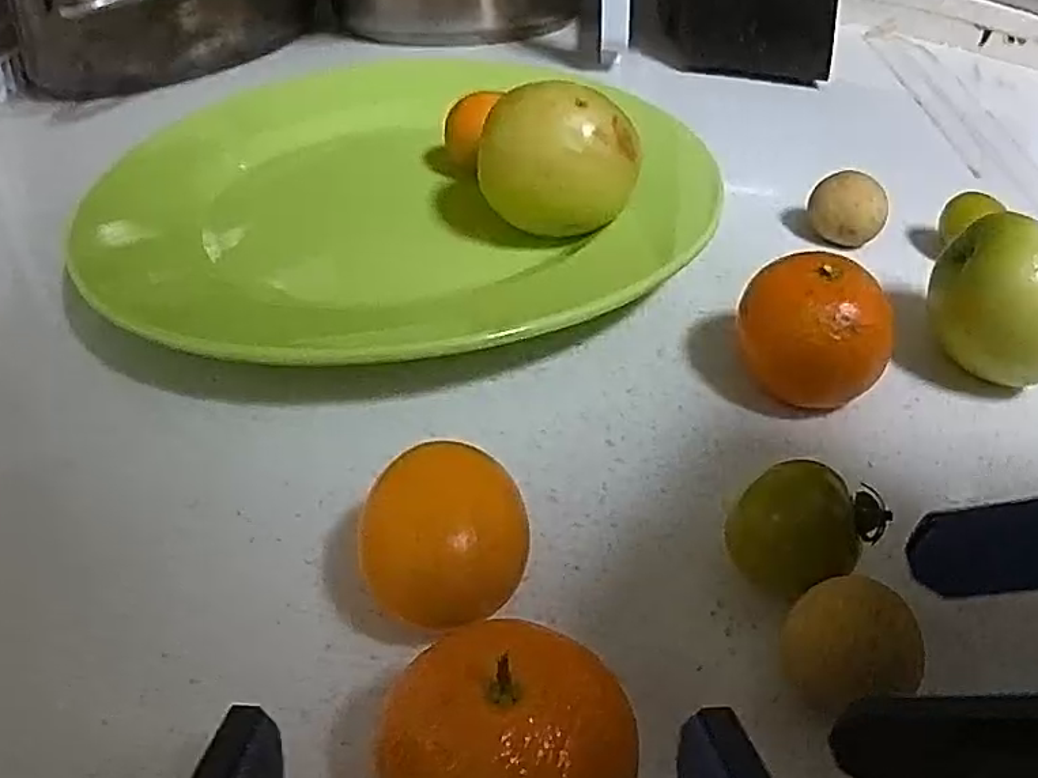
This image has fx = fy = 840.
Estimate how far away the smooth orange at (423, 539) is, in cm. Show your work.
Actual size ≈ 3.3 cm
Edge pixels: (356, 560), (527, 509)
Size in pixels = √((527 − 356)² + (560 − 509)²) = 178 px
Depth = focal length × actual size / size in pixels = 840 × 3.3 / 178 = 15.6 cm
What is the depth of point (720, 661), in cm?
15.8
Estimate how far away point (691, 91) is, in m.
0.369
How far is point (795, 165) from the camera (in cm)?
30.9
